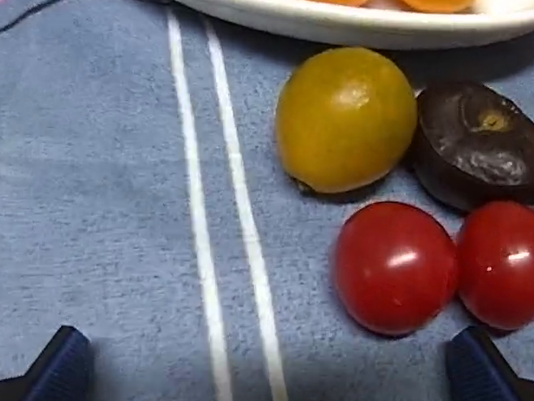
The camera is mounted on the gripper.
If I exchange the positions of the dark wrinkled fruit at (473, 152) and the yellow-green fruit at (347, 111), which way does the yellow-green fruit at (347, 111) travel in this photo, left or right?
right
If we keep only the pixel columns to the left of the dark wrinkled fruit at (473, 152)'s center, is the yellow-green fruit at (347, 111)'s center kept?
yes
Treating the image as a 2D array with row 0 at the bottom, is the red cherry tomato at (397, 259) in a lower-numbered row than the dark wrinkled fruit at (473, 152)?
yes
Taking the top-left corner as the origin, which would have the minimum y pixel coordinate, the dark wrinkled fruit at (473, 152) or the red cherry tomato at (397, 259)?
the dark wrinkled fruit
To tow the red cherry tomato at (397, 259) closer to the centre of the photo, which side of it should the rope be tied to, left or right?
left
